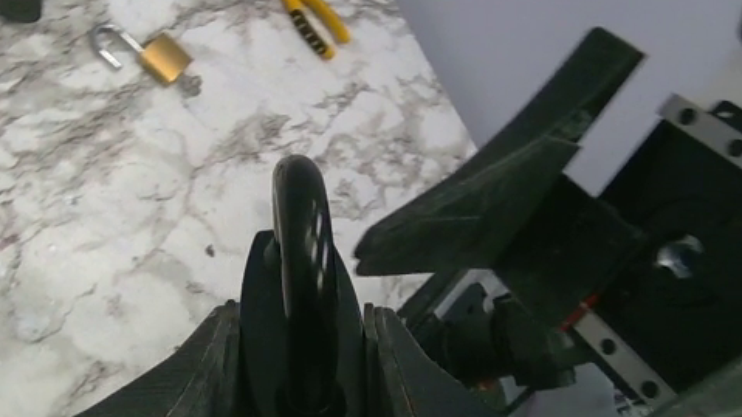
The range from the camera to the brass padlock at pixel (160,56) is 0.466 m.
